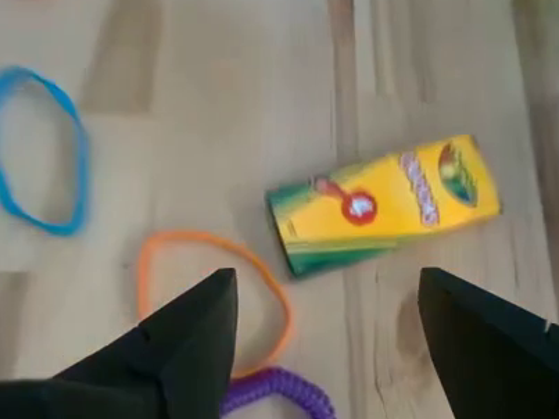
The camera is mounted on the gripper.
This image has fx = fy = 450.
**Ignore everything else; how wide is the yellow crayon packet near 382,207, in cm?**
Looks like 3.6 centimetres.

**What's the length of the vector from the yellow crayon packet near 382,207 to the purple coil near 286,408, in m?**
The distance is about 0.088 metres.

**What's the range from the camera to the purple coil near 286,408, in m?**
About 0.171 metres from the camera.

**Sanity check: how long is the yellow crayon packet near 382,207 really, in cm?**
Roughly 9.6 centimetres at its longest.

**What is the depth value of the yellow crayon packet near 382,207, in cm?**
18.7 centimetres.

